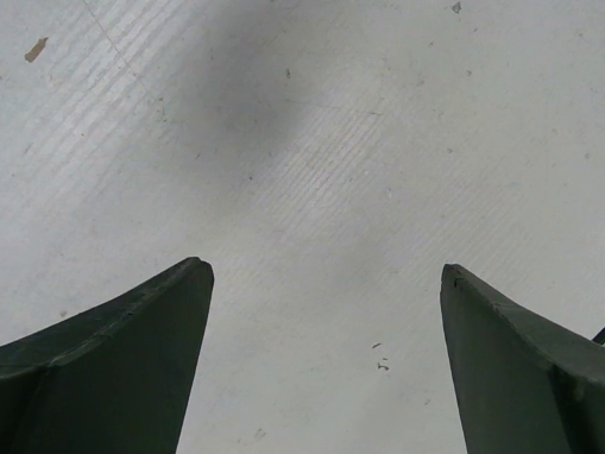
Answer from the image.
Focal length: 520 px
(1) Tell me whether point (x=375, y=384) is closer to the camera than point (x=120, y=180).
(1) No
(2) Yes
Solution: 1
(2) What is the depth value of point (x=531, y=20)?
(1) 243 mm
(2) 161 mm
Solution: 1
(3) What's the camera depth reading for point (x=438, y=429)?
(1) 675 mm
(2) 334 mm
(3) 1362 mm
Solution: 2
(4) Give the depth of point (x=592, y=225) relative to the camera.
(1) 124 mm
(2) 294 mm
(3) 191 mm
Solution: 2
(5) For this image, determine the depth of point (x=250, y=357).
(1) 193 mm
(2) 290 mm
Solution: 2
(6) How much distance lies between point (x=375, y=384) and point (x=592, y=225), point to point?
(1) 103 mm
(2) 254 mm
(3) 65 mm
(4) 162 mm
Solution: 4
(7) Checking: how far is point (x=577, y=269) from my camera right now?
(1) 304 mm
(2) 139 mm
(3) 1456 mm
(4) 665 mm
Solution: 1
